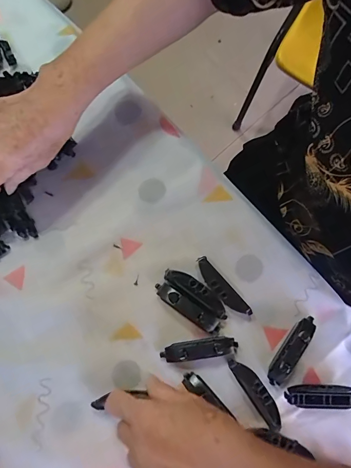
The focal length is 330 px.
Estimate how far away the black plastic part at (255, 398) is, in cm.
35.2
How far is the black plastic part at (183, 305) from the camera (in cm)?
36.7
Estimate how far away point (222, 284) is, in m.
0.366
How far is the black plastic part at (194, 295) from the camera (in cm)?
37.0
